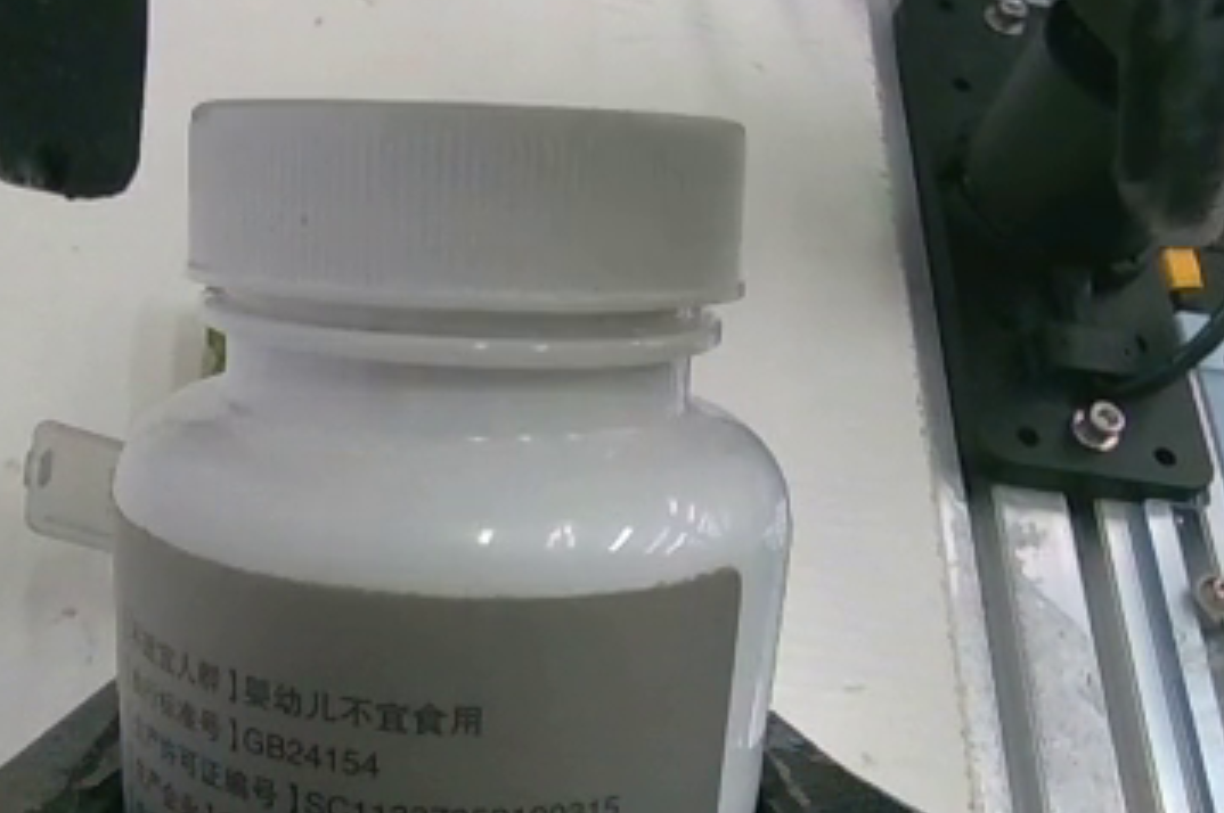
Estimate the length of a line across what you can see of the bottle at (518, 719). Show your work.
Physical size ≈ 4.6 cm
Opposite edges: (121, 719), (764, 719)
Apparent size = 764 - 121 = 643 px
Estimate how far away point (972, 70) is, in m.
0.436
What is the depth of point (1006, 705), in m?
0.331
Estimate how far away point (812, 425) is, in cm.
36.3
